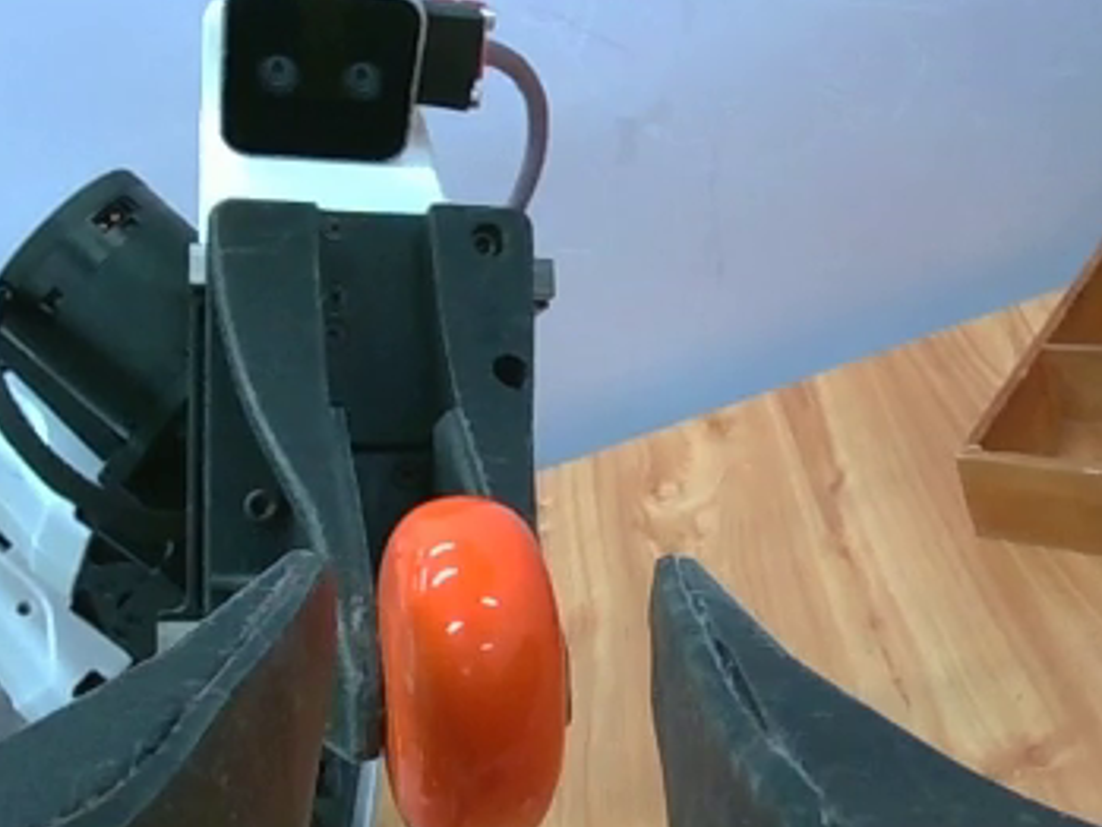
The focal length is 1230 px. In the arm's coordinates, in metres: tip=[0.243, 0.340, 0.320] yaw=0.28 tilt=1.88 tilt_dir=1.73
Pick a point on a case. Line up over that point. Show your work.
Case: pixel (475, 670)
Spot straight below the gripper: (511, 628)
Error right in the picture ≈ -0.006 m
Error up in the picture ≈ -0.003 m
Picture right, in the arm's axes = (cos(yaw), sin(yaw)) = (cos(0.28), sin(0.28)) = (0.961, 0.276)
Picture up, in the arm's axes = (-sin(yaw), cos(yaw)) = (-0.276, 0.961)
Move = error right * picture right + error up * picture up = -0.006 * (0.961, 0.276) + (-0.003) * (-0.276, 0.961) = (-0.005, -0.005) m
Target = tip + move = (0.243, 0.340) + (-0.005, -0.005) = (0.238, 0.335) m
Length of the move = sqrt((-0.005)^2 + (-0.005)^2) = 0.007 m
Already lined up (within 0.02 m)? 0.007 < 0.02, so yes
